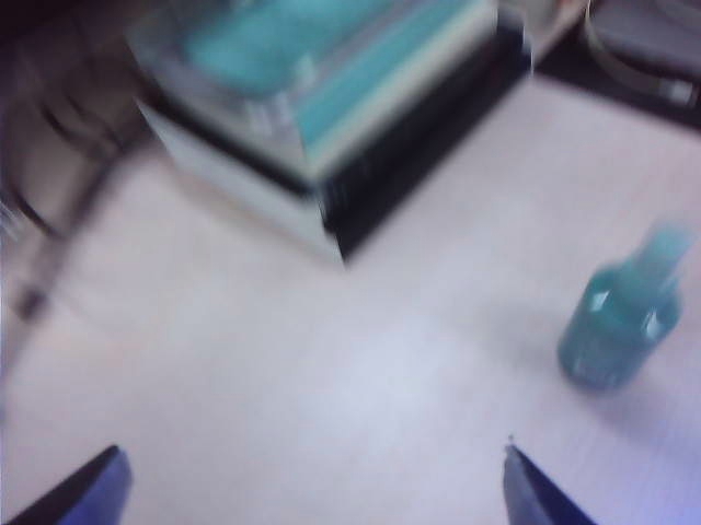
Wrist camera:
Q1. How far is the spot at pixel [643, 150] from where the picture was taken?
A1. 425 millimetres.

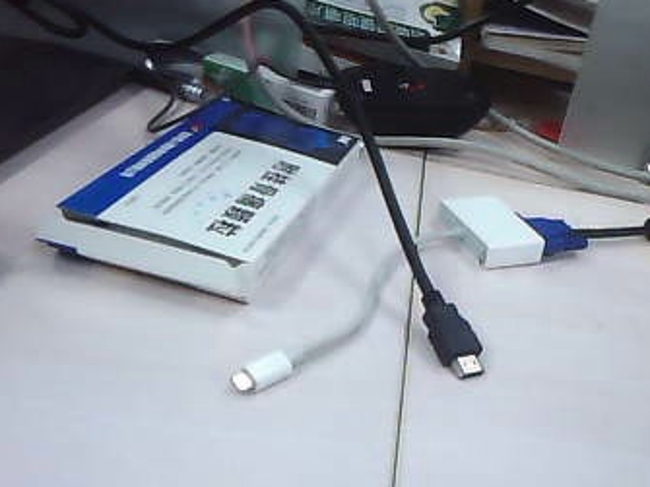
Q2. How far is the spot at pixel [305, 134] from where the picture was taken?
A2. 543 millimetres.

